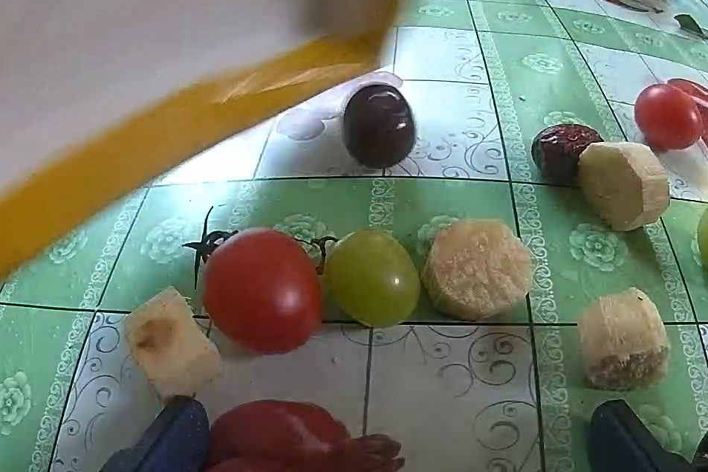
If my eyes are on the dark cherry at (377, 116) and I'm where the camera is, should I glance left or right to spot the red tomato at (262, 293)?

left

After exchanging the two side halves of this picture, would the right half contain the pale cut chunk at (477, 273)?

no

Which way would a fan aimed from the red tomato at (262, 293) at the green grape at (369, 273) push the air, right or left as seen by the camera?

right

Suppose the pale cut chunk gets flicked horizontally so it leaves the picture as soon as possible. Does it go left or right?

right

